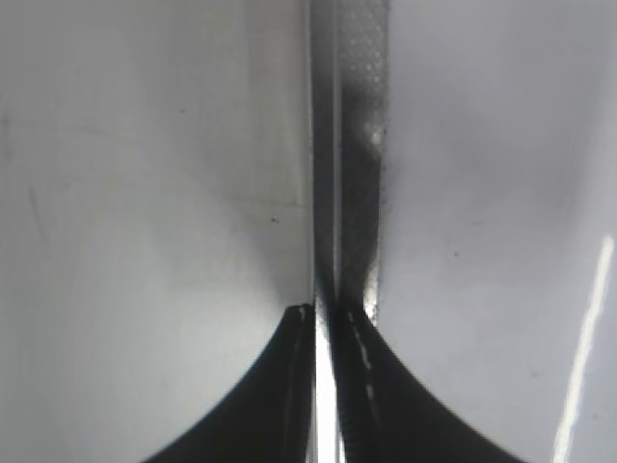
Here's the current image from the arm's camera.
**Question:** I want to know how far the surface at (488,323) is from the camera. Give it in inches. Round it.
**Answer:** about 5 in

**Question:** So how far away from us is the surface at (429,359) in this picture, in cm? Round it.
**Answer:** about 12 cm

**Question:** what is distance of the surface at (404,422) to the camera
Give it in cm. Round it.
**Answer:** about 7 cm

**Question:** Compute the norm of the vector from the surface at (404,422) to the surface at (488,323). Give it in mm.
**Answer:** about 62 mm

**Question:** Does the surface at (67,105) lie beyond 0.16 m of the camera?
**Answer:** no

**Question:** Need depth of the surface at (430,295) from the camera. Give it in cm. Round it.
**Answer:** about 12 cm

